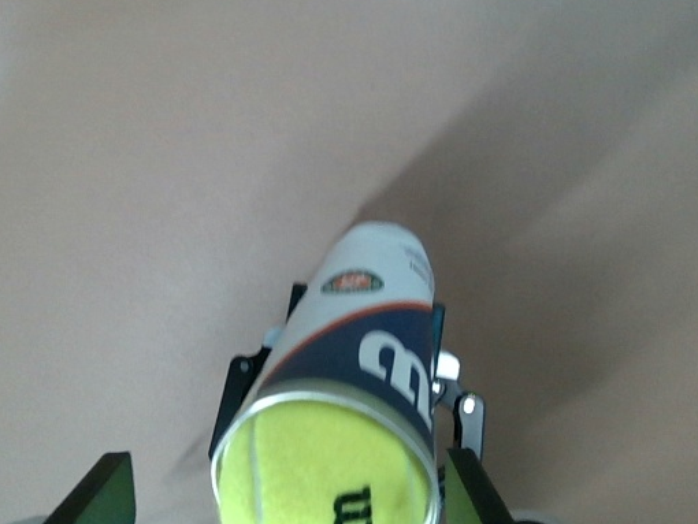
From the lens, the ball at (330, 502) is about 0.151 m away.
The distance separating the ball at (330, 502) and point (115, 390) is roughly 0.332 m.
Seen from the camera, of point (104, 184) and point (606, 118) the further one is point (104, 184).
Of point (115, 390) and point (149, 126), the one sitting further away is point (115, 390).
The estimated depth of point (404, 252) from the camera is 0.288 m.
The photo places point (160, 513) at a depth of 0.469 m.
